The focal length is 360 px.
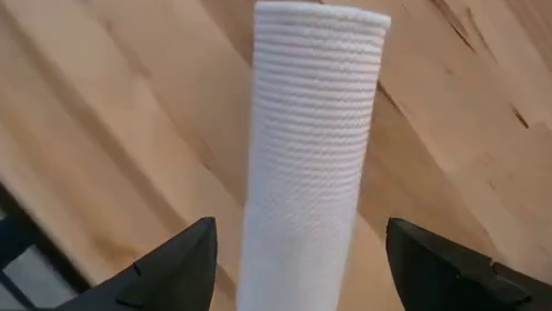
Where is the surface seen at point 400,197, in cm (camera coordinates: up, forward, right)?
(-2.1, 17.7, 6.1)

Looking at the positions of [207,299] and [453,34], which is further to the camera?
[453,34]

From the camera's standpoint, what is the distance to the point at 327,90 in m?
0.139

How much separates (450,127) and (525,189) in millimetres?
44

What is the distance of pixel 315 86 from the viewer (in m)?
0.138

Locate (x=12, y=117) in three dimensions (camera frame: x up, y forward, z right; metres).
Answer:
(0.024, 0.224, -0.165)

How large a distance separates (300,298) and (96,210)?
14.1 centimetres

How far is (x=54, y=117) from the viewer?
0.215m

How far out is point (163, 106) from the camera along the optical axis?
19.6 cm

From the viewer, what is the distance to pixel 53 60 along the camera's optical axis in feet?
0.673

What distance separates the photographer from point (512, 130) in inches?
6.13

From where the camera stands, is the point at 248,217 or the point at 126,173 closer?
the point at 248,217

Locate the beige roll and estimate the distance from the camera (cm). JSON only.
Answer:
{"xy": [305, 169], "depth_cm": 15.0}

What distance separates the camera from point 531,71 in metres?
0.148

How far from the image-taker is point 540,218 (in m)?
0.162

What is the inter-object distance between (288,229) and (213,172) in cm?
6.1

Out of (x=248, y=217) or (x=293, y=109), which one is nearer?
(x=293, y=109)

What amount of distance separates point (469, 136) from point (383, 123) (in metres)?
0.037
